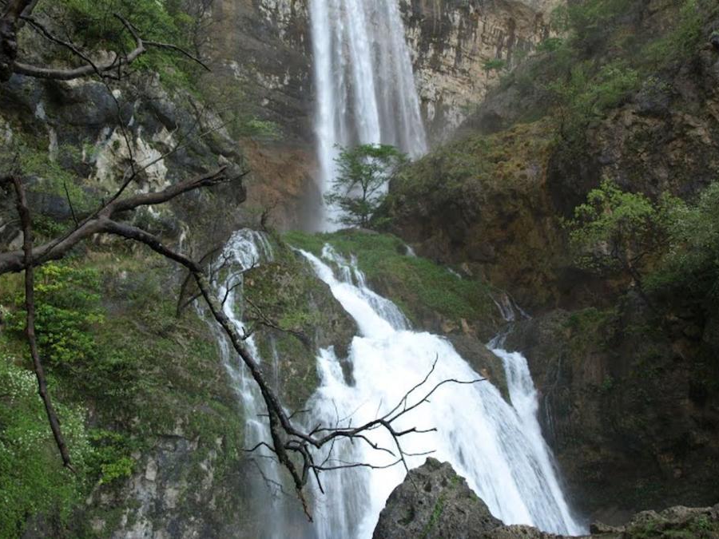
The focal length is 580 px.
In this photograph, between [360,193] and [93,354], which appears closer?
[93,354]

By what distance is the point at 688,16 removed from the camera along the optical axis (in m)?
18.1

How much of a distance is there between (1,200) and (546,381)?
44.7ft

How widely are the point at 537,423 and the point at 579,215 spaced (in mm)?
7571

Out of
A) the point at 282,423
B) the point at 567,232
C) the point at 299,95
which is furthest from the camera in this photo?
the point at 299,95

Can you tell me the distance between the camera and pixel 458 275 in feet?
77.1

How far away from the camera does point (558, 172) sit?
2045 centimetres

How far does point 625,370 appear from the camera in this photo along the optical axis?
1407cm

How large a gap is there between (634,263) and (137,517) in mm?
14281

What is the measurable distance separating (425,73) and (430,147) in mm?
5536

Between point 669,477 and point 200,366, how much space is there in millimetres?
10469

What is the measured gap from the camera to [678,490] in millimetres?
12525

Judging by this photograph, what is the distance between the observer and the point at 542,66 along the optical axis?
2747 cm

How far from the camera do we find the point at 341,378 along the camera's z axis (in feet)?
44.1

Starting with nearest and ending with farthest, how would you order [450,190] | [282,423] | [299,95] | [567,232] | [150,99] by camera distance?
[282,423] → [150,99] → [567,232] → [450,190] → [299,95]

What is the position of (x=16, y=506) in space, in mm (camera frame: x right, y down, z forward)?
(-3879, 2684, 6653)

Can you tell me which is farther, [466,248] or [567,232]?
[466,248]

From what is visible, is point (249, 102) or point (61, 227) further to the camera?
point (249, 102)

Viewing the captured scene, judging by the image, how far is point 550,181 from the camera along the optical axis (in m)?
21.1

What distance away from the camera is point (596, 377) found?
14851 mm

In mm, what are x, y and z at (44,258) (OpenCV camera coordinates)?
(-1466, -52, 2735)

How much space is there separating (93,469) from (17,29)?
23.2ft

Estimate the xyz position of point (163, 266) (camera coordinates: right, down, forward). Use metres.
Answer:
(-4.09, -0.07, 12.21)
